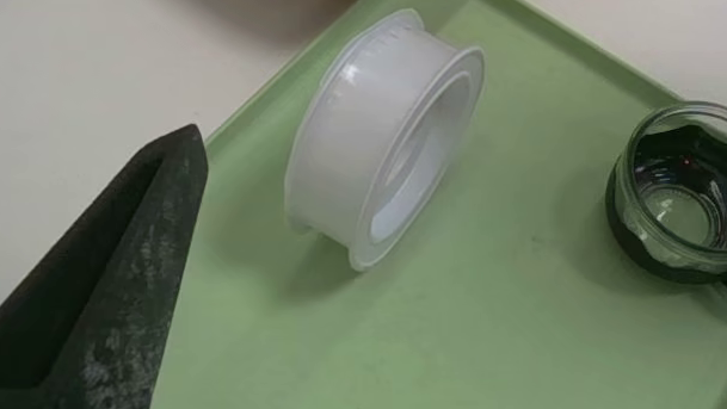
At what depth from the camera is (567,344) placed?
13.42 inches

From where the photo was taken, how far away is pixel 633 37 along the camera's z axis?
42.0 centimetres

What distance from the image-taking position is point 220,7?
431mm

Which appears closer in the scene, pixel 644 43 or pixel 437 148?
pixel 437 148

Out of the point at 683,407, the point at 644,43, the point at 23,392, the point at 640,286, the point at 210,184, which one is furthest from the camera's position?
the point at 644,43

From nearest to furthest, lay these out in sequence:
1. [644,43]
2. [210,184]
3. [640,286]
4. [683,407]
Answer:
[683,407]
[640,286]
[210,184]
[644,43]

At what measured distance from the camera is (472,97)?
1.131 feet

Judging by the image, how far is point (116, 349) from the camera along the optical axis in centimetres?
9.0

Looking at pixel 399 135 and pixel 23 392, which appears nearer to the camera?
pixel 23 392

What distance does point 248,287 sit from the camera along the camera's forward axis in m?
0.356

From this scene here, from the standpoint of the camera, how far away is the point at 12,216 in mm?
378

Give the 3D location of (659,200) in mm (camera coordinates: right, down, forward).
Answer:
(145, -2, 366)

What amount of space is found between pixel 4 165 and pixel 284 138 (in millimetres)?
137

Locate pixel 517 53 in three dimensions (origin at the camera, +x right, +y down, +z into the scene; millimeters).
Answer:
(85, -83, 413)

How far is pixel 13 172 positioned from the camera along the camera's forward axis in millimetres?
388

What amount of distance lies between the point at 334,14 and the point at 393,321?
0.179 metres

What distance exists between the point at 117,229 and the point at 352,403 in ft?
0.810

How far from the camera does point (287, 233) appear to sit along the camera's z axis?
36.9cm

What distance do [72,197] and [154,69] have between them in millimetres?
80

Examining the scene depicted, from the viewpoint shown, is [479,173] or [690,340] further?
[479,173]

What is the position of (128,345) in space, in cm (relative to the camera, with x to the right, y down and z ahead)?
(-2.8, 1.7, 9.4)

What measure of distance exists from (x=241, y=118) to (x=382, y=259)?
0.100 metres

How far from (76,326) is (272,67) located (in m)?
0.339
